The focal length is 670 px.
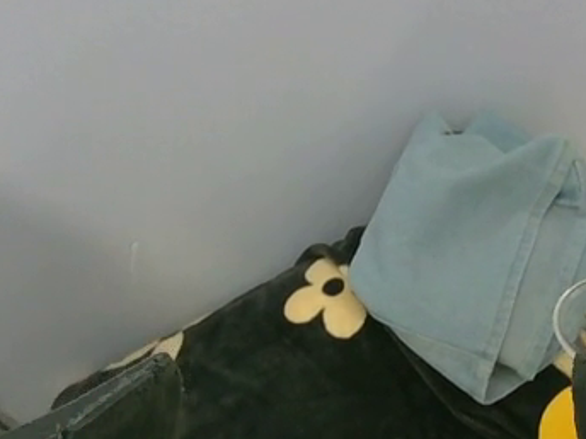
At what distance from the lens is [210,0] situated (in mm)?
605

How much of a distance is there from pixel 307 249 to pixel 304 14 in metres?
0.236

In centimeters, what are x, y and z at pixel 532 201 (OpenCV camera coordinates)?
(22.7, -1.7, 61.3)

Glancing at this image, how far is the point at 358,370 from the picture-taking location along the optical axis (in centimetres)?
57.2

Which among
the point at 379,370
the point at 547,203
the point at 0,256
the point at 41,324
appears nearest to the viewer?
the point at 379,370

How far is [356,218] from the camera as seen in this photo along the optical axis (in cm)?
76.3

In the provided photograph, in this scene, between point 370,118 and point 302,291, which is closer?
point 302,291

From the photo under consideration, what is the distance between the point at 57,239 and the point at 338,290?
0.293m

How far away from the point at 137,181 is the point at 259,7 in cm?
20.7

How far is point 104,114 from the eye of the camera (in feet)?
2.108

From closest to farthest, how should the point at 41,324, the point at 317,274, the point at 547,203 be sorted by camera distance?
the point at 547,203
the point at 317,274
the point at 41,324

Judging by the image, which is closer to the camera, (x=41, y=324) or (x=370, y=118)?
(x=370, y=118)

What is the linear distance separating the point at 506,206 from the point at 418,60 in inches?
6.92

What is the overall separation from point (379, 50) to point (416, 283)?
237mm

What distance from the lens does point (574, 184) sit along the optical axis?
2.007ft

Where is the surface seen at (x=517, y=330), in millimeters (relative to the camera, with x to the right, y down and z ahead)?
(188, 93, 535)

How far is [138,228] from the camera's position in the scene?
71.5 cm

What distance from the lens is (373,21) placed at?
0.642m

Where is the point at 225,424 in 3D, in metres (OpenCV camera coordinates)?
(-0.058, 0.179, 0.575)

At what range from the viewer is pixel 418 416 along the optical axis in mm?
555

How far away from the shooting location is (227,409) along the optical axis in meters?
0.583

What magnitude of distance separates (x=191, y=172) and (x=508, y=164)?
31.2 centimetres

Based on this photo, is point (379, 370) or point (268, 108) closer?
point (379, 370)
